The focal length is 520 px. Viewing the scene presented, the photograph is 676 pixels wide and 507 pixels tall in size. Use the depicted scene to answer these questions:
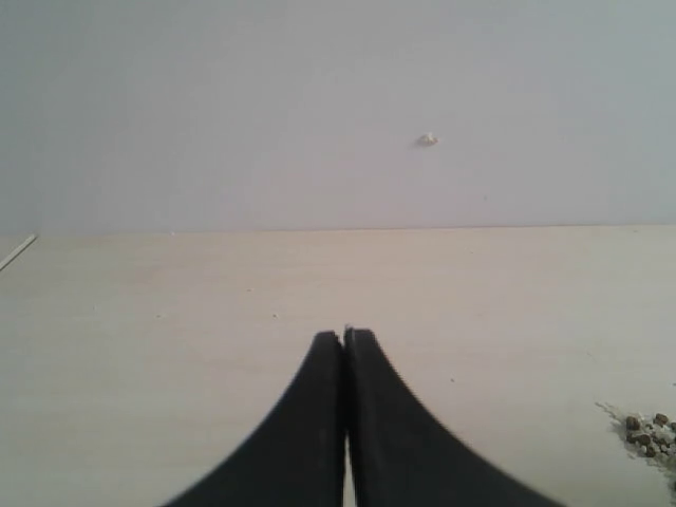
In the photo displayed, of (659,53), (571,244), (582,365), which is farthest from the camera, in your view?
(571,244)

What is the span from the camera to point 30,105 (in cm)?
62.2

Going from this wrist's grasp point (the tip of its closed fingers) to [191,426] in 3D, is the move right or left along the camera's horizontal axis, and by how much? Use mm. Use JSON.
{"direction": "left", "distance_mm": 110}

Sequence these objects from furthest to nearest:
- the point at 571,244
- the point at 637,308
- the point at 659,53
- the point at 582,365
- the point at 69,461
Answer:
1. the point at 571,244
2. the point at 659,53
3. the point at 637,308
4. the point at 582,365
5. the point at 69,461

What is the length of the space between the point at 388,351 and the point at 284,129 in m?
0.309

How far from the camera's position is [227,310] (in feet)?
1.773

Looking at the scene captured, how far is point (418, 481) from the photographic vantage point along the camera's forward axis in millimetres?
62

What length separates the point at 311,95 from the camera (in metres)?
0.619

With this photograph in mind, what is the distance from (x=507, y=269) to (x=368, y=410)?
22.26 inches

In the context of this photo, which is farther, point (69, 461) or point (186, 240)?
point (186, 240)

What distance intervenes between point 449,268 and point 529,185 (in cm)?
17.3

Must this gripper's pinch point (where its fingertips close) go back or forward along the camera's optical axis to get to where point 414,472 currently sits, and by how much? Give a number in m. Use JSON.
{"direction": "back", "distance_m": 0.055}

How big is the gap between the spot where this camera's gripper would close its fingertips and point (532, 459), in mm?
304

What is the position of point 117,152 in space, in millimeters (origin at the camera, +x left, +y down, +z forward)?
(273, -97, 655)

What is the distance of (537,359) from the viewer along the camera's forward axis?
1.512 feet

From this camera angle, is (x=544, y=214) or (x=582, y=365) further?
(x=544, y=214)

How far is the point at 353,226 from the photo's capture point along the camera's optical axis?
28.19 inches

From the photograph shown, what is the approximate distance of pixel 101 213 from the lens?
0.700m

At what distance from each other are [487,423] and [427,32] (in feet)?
1.353

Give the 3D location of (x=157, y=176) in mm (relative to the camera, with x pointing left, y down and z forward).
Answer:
(230, -69, 673)

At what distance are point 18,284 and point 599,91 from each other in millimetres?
708

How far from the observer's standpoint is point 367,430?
0.251ft

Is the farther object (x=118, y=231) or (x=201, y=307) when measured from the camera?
(x=118, y=231)

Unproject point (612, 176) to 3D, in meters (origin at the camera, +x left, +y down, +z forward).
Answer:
(-0.358, -0.069, 0.682)

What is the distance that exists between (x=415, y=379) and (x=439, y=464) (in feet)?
1.272

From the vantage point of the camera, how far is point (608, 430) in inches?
15.17

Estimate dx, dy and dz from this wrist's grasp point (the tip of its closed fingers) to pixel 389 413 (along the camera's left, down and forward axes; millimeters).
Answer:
(-7, -4, -39)
